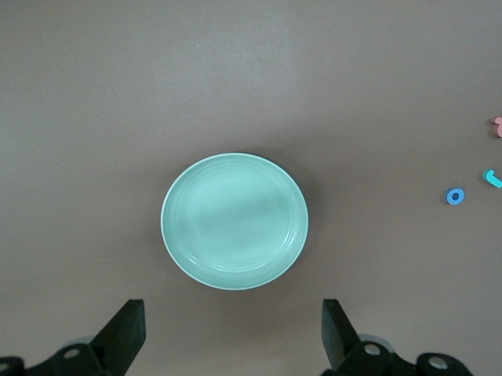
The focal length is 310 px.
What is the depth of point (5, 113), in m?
0.383
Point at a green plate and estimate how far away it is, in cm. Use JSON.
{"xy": [234, 215], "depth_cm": 42.9}
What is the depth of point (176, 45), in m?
0.370
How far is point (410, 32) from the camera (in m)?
0.377
